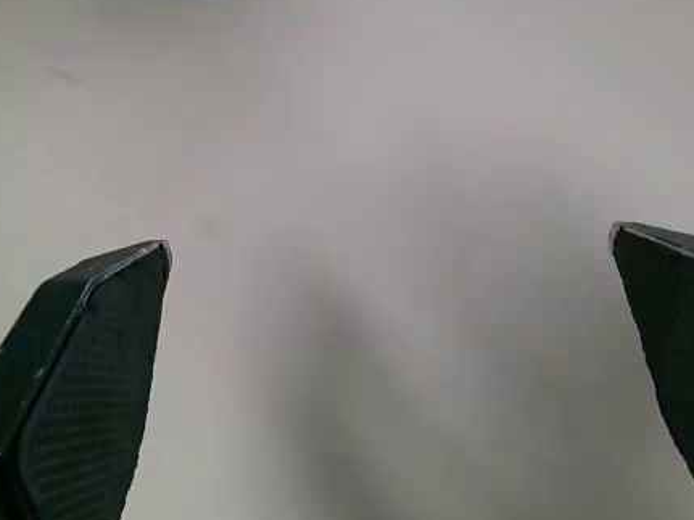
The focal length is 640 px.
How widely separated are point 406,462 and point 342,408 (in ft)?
0.062

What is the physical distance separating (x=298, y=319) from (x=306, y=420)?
0.026 meters

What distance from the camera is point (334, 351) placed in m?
0.159

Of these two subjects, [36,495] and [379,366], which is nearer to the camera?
[36,495]

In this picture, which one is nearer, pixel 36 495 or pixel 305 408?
pixel 36 495

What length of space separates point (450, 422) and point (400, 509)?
0.075 feet

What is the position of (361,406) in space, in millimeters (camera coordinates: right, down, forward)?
(3, 34, 152)

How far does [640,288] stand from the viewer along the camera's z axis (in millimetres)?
94

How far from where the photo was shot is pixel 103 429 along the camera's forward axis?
73 mm

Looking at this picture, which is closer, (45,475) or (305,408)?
(45,475)

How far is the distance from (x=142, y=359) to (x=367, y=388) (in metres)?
0.076

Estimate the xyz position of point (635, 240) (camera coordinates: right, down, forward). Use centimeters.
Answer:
(4.2, -0.3, 9.4)

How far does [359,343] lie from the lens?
0.161m

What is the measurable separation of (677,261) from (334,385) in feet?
0.291

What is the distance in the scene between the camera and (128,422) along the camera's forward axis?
0.081m

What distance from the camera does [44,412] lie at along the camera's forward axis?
61mm

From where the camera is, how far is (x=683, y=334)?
0.084m

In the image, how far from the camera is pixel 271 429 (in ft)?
0.476

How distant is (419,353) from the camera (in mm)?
160

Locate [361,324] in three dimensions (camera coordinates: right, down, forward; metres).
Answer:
(0.004, 0.016, 0.164)

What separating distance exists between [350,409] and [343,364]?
0.037 ft
